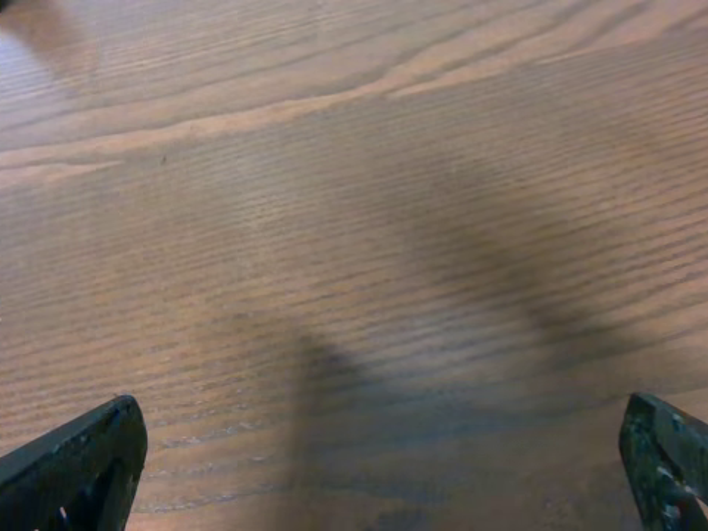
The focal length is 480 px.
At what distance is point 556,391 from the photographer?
152 mm

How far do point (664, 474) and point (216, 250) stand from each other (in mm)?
175

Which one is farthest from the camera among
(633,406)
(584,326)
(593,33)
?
(593,33)

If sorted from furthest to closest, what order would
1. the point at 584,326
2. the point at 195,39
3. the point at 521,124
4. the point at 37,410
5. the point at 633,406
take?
the point at 195,39, the point at 521,124, the point at 37,410, the point at 584,326, the point at 633,406

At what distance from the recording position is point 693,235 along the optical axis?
17.2cm

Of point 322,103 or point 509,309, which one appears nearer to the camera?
point 509,309

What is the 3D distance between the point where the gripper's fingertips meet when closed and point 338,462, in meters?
0.07

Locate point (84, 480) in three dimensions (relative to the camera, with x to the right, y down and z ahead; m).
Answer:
(-0.044, 0.035, 0.079)

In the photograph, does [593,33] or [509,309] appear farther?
[593,33]

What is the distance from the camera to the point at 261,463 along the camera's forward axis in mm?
158

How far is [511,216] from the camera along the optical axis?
0.19 m

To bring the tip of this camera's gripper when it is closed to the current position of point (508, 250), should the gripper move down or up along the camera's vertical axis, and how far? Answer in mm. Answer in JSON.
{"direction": "up", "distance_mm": 40}

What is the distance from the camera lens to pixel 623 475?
0.14m

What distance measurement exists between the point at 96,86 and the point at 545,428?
11.91 inches

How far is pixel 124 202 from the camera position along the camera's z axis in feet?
0.76

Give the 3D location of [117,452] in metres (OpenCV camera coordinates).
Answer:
(-0.043, 0.034, 0.089)

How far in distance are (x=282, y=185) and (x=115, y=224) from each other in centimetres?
8.0

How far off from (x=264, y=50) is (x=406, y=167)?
13.0 centimetres

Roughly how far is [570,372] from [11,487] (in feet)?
0.48

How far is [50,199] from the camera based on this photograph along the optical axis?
0.24 metres

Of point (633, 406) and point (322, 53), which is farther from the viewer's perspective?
point (322, 53)

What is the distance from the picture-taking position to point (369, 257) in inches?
7.56

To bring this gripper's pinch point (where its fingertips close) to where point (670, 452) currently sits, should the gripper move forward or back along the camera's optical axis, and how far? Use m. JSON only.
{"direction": "back", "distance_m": 0.017}

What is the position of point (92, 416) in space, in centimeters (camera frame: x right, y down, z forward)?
(-4.5, 2.6, 8.4)

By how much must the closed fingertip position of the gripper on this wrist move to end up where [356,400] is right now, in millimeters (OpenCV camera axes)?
(-3, 11, 68)

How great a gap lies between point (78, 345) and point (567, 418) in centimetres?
18.3

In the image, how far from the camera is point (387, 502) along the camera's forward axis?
145 millimetres
